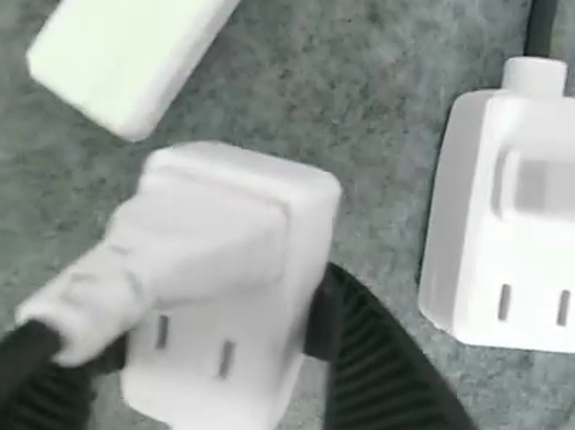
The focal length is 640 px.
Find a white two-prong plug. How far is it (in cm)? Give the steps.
Location: (535, 193)
Opposite edges: (532, 348), (569, 97)
Apparent size = √((569 − 532)² + (348 − 97)²) = 254 px
Actual size ≈ 5.0 cm
Depth = focal length × actual size / apparent size = 640 × 5.0 / 254 = 12.6 cm
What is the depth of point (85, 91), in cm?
10.3
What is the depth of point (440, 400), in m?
0.09
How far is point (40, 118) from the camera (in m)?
0.13
